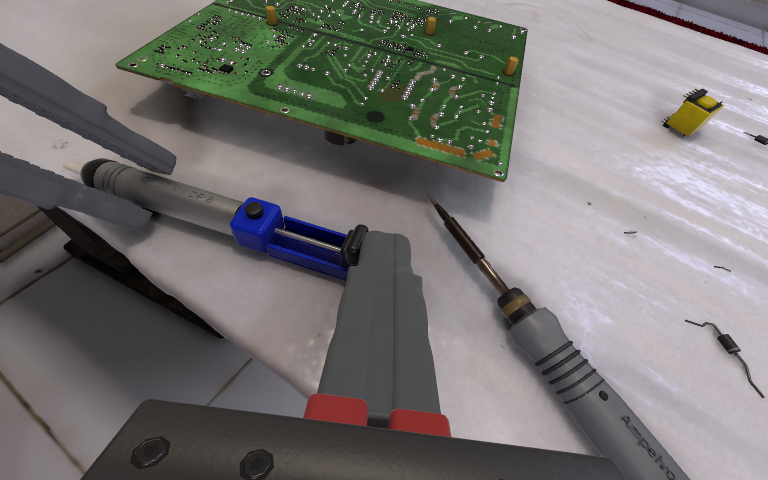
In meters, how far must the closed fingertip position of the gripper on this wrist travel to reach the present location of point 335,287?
0.033

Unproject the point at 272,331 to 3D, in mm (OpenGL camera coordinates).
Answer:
(-51, -42, -160)

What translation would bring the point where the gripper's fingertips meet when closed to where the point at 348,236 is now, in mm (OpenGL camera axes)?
(-18, 6, 0)

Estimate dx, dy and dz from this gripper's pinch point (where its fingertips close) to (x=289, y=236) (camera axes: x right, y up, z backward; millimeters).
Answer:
(-48, 6, -9)

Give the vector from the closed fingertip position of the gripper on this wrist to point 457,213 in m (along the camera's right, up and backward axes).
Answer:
(0.044, 0.020, -0.046)

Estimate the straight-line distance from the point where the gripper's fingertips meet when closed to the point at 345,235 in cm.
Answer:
2.5

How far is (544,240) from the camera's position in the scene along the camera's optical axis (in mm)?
209

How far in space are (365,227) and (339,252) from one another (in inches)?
0.80

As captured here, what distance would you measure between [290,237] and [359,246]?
0.040 meters

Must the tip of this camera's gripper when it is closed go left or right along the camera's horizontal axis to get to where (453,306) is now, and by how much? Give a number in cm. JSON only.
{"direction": "right", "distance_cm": 3.5}

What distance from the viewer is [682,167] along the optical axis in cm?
26.6

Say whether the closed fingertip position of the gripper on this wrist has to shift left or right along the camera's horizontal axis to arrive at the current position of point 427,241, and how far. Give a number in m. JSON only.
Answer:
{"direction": "right", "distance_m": 0.024}

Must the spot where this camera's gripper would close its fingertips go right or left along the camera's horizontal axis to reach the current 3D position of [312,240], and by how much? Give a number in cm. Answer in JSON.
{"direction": "left", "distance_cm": 3.7}

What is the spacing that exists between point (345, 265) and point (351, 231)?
1.7cm

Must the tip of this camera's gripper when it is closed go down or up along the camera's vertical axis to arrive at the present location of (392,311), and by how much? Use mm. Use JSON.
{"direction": "down", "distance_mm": 18}

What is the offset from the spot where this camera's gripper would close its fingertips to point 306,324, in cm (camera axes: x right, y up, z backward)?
(-3.7, -3.5, 0.5)

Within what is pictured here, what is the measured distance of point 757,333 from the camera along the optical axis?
188 mm

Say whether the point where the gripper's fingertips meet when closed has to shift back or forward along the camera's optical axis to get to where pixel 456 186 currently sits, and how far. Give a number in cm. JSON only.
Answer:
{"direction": "forward", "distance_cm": 5.9}

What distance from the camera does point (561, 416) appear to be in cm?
15.2

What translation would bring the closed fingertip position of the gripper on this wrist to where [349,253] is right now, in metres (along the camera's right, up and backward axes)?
(-0.016, -0.002, 0.009)
